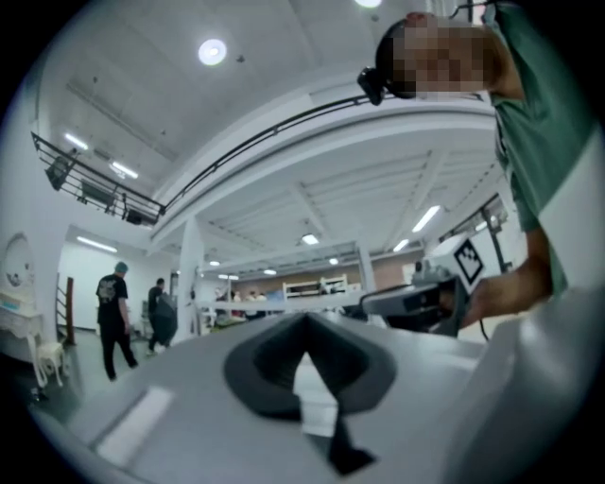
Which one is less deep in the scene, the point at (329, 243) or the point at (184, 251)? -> Going with the point at (329, 243).
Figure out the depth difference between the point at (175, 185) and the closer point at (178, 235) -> Roughly 1.43 m.
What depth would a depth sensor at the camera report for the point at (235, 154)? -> It's about 2.09 m away.
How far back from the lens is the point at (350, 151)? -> I'd say 1.14 m.
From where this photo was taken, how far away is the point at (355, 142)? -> Depth: 1.04 m.
